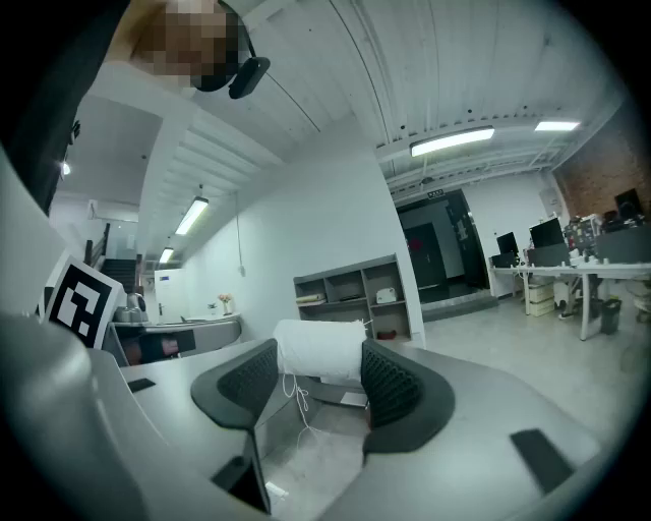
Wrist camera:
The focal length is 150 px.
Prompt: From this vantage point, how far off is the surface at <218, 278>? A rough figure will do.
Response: 2.2 metres

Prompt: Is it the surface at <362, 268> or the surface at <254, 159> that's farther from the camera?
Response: The surface at <254, 159>

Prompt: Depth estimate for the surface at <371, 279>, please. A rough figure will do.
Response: 1.1 metres

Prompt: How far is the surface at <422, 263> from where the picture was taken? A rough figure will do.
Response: 3.5 metres

